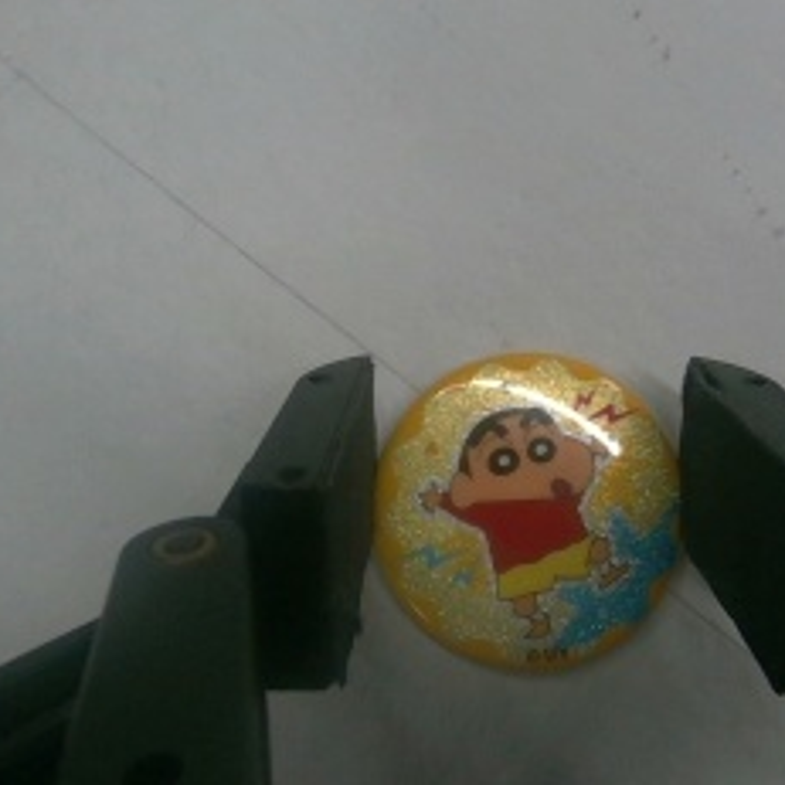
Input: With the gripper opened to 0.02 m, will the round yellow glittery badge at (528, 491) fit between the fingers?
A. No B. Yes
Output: A
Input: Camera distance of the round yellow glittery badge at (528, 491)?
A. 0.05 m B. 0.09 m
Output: B
